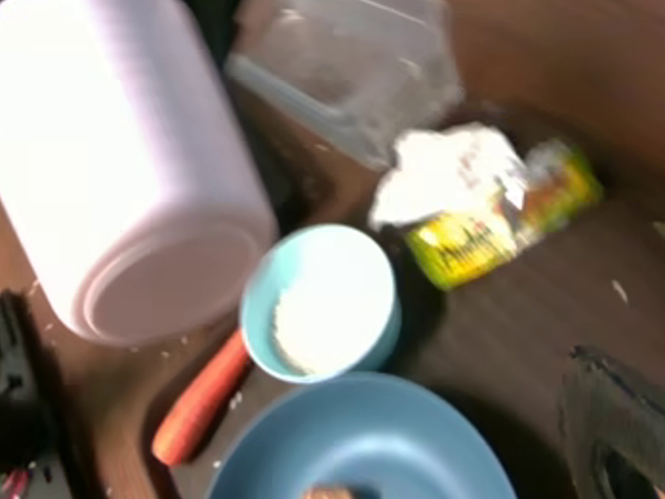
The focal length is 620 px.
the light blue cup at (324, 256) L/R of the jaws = Right
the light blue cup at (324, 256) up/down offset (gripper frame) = Down by 18 centimeters
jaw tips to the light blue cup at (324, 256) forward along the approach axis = 34 centimeters
